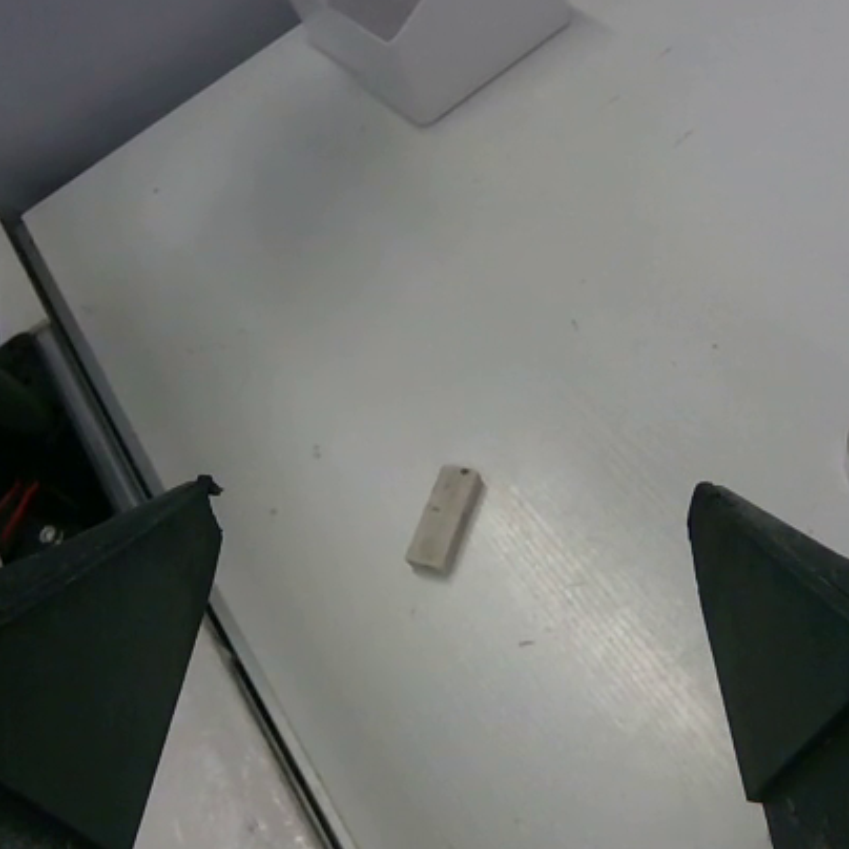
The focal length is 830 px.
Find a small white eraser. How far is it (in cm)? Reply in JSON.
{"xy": [457, 488], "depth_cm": 41.8}
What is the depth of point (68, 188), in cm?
67.6
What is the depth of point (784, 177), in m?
0.474
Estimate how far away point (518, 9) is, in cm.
57.0
